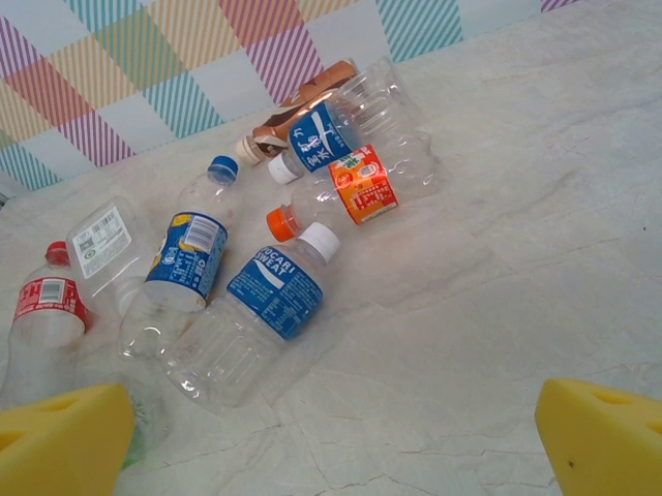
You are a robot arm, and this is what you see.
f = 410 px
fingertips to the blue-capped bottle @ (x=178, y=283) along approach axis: 23 cm.
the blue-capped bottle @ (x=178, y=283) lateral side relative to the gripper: Left.
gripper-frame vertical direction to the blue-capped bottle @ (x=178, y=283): Down.
